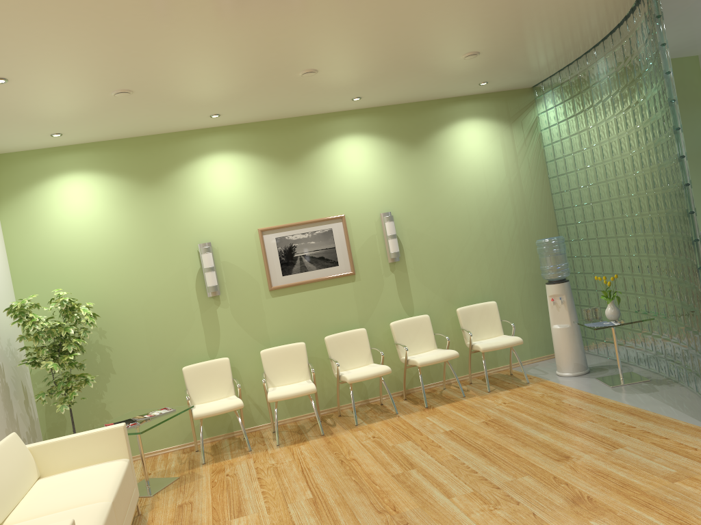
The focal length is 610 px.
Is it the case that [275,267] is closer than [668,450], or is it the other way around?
[668,450]

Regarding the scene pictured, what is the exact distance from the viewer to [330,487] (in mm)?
4656

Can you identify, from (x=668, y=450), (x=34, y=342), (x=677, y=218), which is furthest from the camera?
(x=34, y=342)

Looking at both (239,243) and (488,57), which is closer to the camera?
(488,57)

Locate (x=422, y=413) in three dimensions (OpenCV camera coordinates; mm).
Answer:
(732, 1538, 6156)

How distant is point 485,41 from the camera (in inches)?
208

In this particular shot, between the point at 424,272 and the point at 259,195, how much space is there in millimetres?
2106

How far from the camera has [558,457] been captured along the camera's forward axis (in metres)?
4.45

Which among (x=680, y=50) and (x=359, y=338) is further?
(x=680, y=50)

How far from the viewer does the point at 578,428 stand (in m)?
4.97

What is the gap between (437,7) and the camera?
429 cm

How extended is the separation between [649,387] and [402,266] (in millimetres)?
2839

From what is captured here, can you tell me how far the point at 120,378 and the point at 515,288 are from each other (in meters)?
4.62

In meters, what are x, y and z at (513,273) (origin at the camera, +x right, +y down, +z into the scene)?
(1.98, 0.14, 7.41)

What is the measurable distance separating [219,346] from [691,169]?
6.49m

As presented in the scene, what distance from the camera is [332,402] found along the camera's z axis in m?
6.85

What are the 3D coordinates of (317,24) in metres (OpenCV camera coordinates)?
(-0.23, -1.65, 4.20)

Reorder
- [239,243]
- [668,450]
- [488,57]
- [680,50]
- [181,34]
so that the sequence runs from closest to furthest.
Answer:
[181,34] < [668,450] < [488,57] < [239,243] < [680,50]

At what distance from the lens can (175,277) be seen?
21.3ft

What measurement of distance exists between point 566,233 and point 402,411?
3.01 metres

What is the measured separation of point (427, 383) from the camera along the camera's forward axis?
712cm

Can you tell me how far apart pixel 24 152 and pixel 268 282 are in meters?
2.80

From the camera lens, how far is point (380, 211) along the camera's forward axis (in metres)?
7.03
